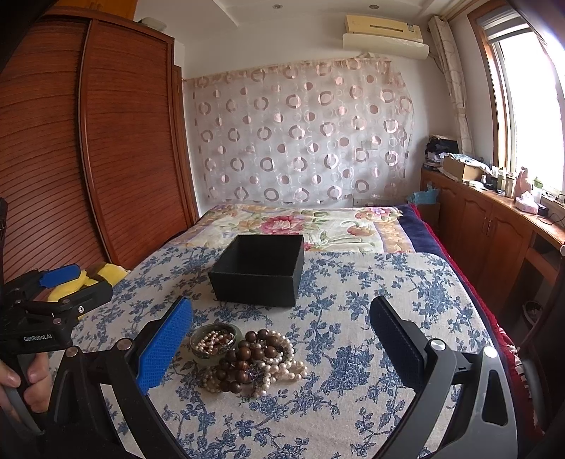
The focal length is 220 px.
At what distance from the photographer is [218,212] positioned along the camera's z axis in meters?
1.48

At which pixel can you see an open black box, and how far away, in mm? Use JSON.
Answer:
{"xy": [260, 275], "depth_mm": 287}

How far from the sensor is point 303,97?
1.78 m

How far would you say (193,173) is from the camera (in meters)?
2.29

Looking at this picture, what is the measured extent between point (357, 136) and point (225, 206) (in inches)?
55.10

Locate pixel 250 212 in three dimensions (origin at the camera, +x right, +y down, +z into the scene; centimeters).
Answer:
(-21.6, -18.0, 152.2)

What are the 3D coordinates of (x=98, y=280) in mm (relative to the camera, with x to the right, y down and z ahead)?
(-607, 140, 521)

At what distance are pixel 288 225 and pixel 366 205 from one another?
116.7cm

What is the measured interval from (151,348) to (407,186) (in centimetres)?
237.0

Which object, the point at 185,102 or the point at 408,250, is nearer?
the point at 408,250

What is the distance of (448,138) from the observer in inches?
57.73

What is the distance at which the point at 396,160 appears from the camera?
6.054 ft

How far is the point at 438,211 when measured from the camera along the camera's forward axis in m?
1.52

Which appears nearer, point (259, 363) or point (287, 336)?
point (259, 363)

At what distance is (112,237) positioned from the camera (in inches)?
31.24

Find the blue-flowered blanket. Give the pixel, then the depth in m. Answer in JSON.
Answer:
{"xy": [353, 353], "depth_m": 0.221}

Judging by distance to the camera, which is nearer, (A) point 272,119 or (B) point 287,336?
(B) point 287,336

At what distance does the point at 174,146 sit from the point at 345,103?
5.119 feet

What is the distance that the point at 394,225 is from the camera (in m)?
1.19
